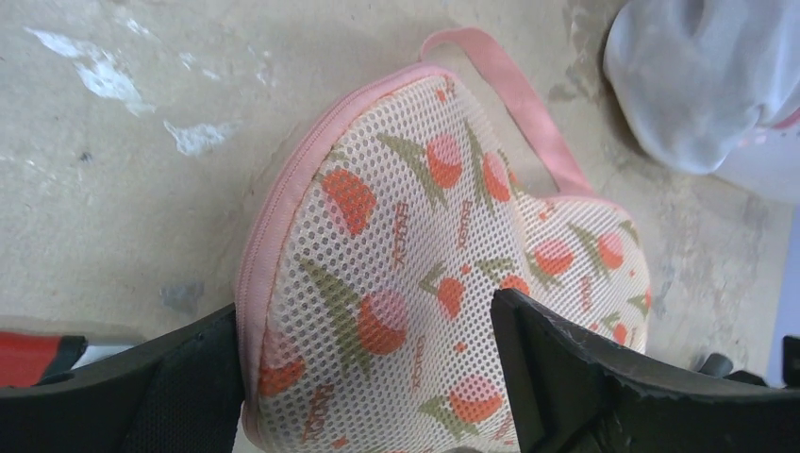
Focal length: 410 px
How distant is the bag at pixel (401, 226) from the gripper fingertips (cm)?
2.7 centimetres
